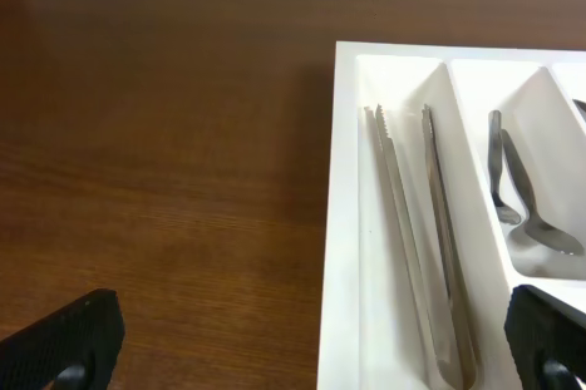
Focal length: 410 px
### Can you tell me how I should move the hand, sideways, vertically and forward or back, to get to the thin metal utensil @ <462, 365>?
7.8 cm right; 11.9 cm down; 7.7 cm forward

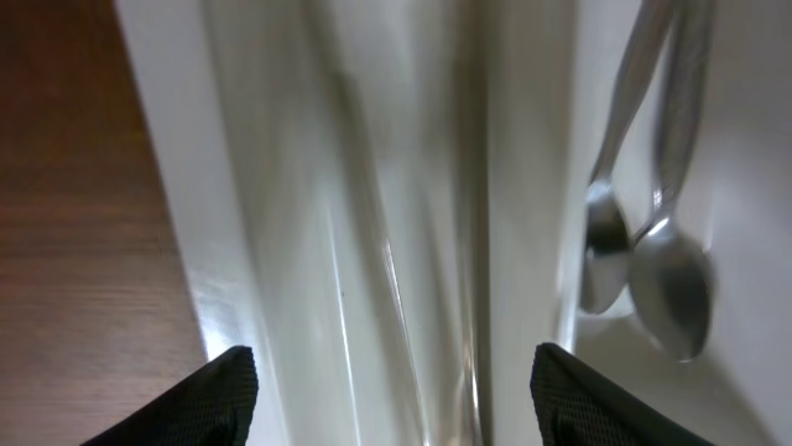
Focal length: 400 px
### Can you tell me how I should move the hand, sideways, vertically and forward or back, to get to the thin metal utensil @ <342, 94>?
1.7 cm left; 5.2 cm up; 6.4 cm forward

